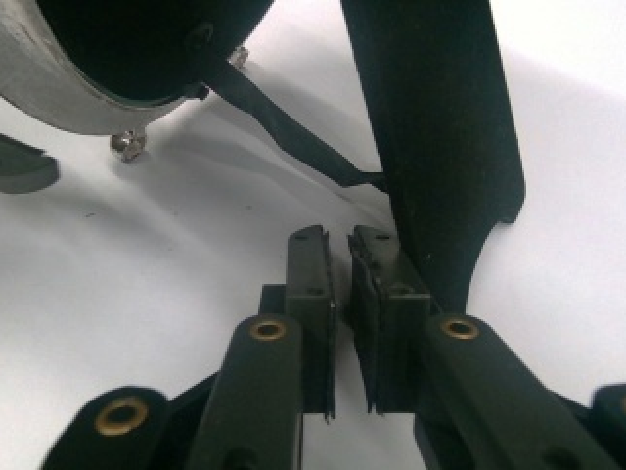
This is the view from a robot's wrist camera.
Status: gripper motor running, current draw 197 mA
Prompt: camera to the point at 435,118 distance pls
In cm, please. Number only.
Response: 8.8

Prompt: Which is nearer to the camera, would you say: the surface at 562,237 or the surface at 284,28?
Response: surface at 562,237

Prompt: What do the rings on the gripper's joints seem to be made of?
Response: They look like brass or a similar gold-coloured metal.

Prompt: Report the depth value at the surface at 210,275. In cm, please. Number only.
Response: 12.4

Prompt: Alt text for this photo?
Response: A dark robot gripper reaches toward dark objects and a round silver-rimmed item on a white surface.

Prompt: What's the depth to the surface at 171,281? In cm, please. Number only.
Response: 12.3

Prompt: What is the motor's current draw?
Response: 197 mA

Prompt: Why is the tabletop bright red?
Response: It isn't red; it's white.

